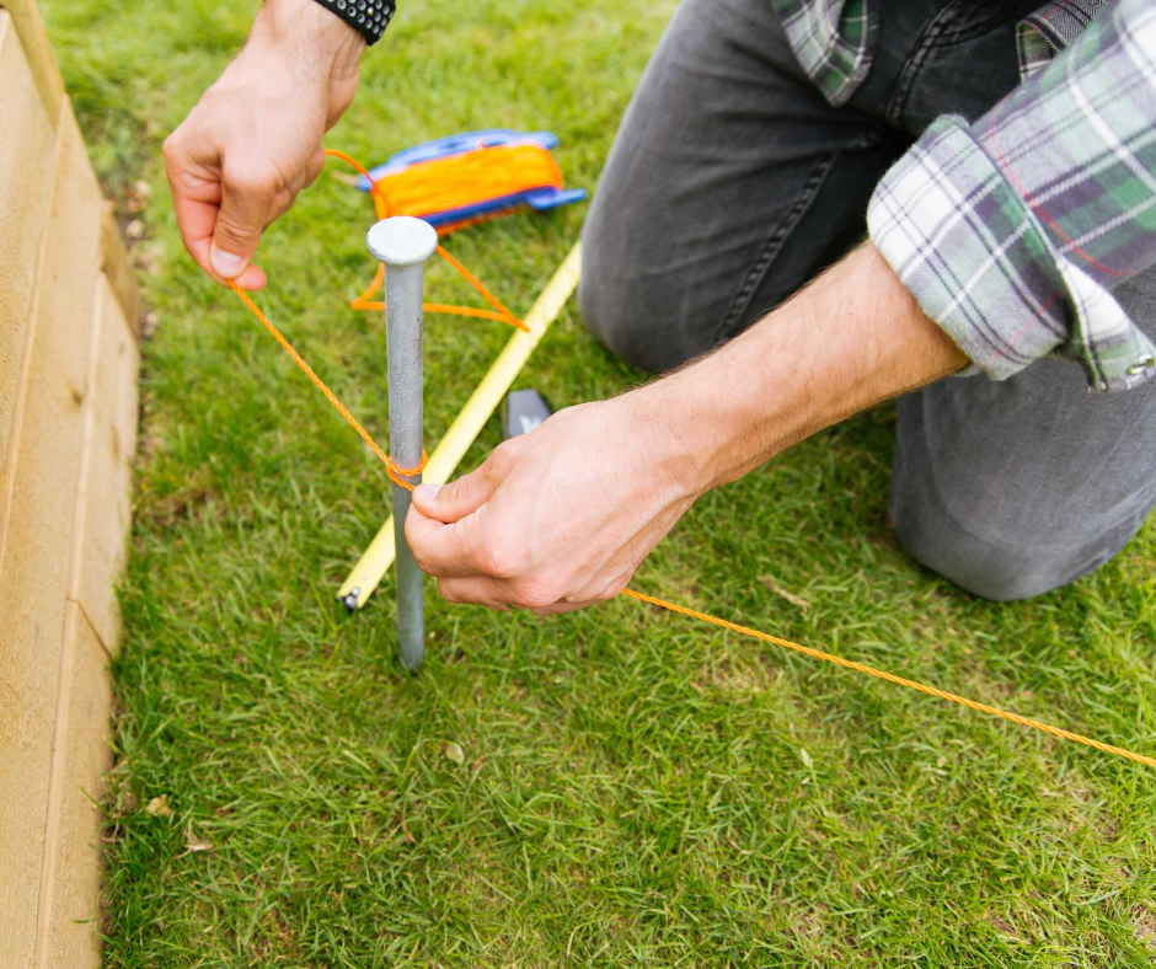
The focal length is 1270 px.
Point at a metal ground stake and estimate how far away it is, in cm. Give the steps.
Position in the image: (403, 396)
Endpoints: (400, 215), (411, 665)
Span in the image = sqrt((411 - 400)**2 + (665 - 215)**2) = 450 px
True span ~ 27.0 cm
Depth = focal length * true span / span in the image = 1270 * 27.0 / 450 = 76.2 cm
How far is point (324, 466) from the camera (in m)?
1.150
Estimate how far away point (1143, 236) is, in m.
0.731
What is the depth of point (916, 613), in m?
1.110
